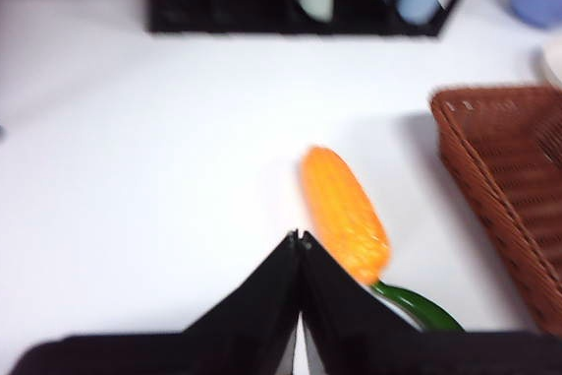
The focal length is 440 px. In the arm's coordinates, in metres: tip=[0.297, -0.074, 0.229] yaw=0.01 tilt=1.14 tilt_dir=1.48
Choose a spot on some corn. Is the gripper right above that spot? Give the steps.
Corn: pixel (343, 211)
Spot straight below the gripper: below the picture
Error right in the picture ≈ 0.070 m
Error up in the picture ≈ 0.139 m
Picture right, in the arm's axes = (cos(yaw), sin(yaw)) = (cos(0.01), sin(0.01)) = (1.000, 0.010)
Picture up, in the arm's axes = (-sin(yaw), cos(yaw)) = (-0.010, 1.000)
Move = error right * picture right + error up * picture up = 0.070 * (1.000, 0.010) + 0.139 * (-0.010, 1.000) = (0.069, 0.140) m
New position = tip + move = (0.297, -0.074) + (0.069, 0.140) = (0.366, 0.066) m
Distance to move = sqrt(0.069^2 + 0.140^2) = 0.156 m
Lined up (within 0.02 m)? 0.156 >= 0.02, so no
